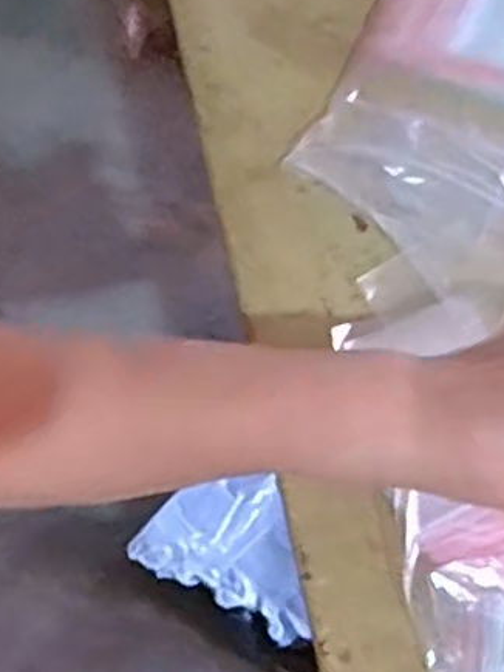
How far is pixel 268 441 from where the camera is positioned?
0.32 m

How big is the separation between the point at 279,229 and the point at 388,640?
22.3 centimetres

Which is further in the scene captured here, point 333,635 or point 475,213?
point 475,213

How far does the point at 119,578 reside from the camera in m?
1.14

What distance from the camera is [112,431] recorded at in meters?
0.33

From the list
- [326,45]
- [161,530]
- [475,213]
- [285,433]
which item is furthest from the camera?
[161,530]

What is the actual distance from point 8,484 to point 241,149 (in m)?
0.24

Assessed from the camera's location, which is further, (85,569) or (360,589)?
(85,569)

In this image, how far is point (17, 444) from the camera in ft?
1.11

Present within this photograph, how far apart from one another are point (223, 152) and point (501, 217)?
0.15 m

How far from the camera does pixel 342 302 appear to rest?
0.46 m

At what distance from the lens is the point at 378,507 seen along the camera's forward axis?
0.39m

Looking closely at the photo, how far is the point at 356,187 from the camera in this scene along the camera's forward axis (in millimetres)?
480

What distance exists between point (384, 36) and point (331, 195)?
0.11 m

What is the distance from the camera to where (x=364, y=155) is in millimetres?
478

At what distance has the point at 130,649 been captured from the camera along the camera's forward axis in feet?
3.54

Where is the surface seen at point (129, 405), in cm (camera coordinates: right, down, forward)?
(-4.4, 2.5, 32.6)

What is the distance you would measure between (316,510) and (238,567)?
28.70 inches

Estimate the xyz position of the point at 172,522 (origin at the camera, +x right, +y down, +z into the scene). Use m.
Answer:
(-0.095, 0.226, 1.084)

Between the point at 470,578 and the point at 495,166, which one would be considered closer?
the point at 470,578

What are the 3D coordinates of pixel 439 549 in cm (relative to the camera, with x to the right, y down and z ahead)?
(7.8, 8.9, 36.4)

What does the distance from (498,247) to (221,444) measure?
0.21m

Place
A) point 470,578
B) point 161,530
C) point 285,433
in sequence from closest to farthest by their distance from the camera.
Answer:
1. point 285,433
2. point 470,578
3. point 161,530
